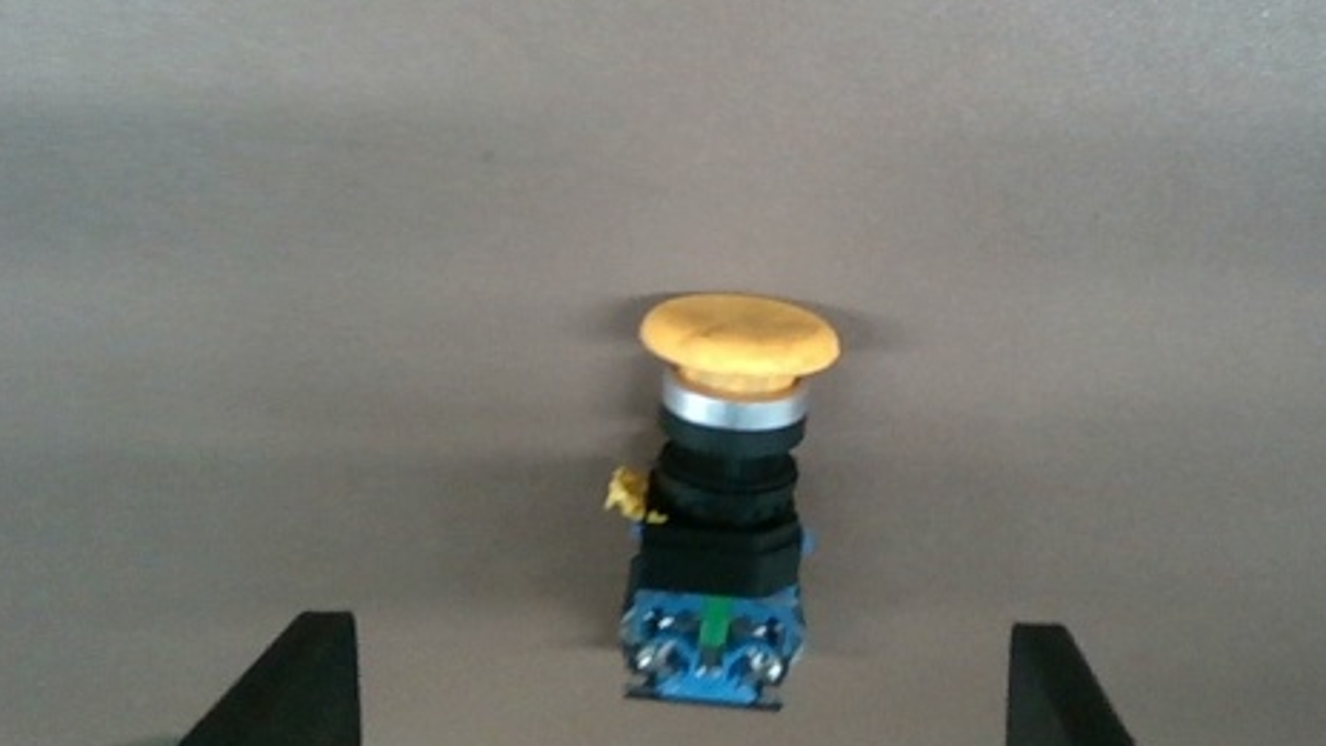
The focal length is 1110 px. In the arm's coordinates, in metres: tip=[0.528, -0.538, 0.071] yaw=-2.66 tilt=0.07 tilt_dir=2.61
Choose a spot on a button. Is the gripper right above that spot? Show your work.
Button: at (724, 495)
Spot straight below the gripper: (691, 549)
Error right in the picture: about 0.006 m
Error up in the picture: about 0.010 m
Picture right, in the arm's axes = (cos(yaw), sin(yaw)) = (cos(-2.66), sin(-2.66)) = (-0.886, -0.463)
Picture up, in the arm's axes = (-sin(yaw), cos(yaw)) = (0.463, -0.886)
Move = error right * picture right + error up * picture up = 0.006 * (-0.886, -0.463) + 0.010 * (0.463, -0.886) = (-0.001, -0.012) m
Target = tip + move = (0.528, -0.538) + (-0.001, -0.012) = (0.527, -0.550) m
Length of the move = sqrt((-0.001)^2 + (-0.012)^2) = 0.012 m
Lined up (within 0.02 m)? 0.012 < 0.02, so yes
